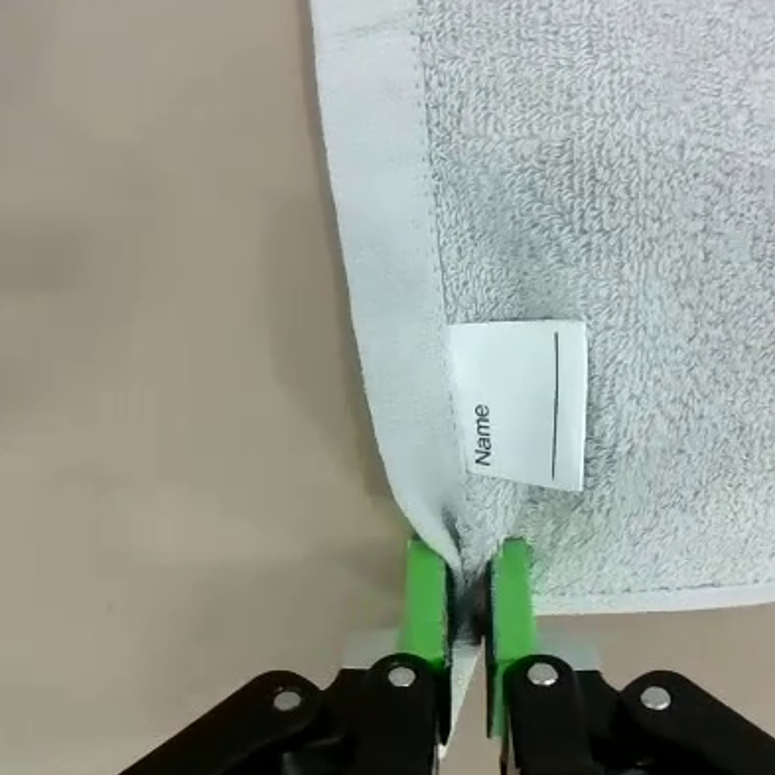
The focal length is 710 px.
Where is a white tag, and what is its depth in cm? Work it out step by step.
Location: (517, 369)
Edge pixels: (456, 406), (584, 406)
Size in pixels = 584 - 456 = 128 px
Actual size ≈ 2.6 cm
Distance from the camera = focal length × actual size / size in pixels = 710 × 2.6 / 128 = 14.4 cm
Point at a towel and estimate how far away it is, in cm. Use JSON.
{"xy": [764, 148], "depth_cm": 12.3}
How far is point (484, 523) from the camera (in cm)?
15.1
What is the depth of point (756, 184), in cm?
12.6
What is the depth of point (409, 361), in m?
0.138
